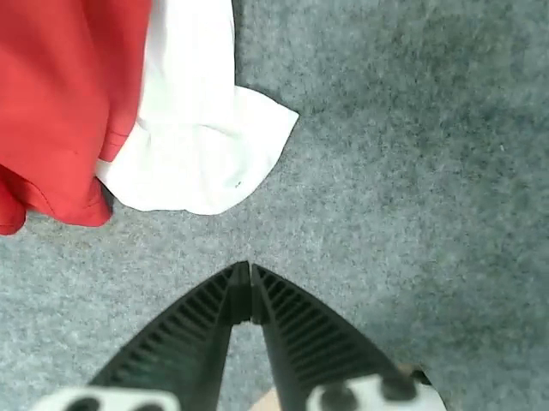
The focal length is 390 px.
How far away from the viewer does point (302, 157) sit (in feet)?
0.718

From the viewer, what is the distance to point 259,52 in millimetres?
207

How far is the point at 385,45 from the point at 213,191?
0.388 ft

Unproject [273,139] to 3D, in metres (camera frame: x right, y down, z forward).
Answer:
(0.000, -0.037, 0.210)

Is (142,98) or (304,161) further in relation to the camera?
(304,161)

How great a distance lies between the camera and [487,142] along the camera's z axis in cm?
21.2

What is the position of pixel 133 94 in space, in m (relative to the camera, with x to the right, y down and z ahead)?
(-0.066, -0.053, 0.183)

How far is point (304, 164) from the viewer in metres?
0.220

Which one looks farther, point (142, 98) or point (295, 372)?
point (142, 98)

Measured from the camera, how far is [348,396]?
7.2cm

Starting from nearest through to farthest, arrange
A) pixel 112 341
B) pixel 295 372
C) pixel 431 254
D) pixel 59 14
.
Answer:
pixel 295 372 → pixel 59 14 → pixel 431 254 → pixel 112 341

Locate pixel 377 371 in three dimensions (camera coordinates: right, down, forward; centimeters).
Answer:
(2.2, 3.5, 8.3)

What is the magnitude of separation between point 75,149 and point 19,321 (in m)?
0.153

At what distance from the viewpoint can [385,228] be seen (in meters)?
0.226

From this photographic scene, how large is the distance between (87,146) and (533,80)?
0.225 metres

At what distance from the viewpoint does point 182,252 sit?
0.236 metres

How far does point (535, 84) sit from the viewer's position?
0.204 m

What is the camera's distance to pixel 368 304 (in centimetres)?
23.6

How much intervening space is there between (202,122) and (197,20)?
1.92 inches

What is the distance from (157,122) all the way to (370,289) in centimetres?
15.5

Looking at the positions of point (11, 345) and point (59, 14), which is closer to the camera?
point (59, 14)

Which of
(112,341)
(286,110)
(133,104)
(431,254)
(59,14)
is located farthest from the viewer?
(112,341)

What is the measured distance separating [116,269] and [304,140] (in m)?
0.140
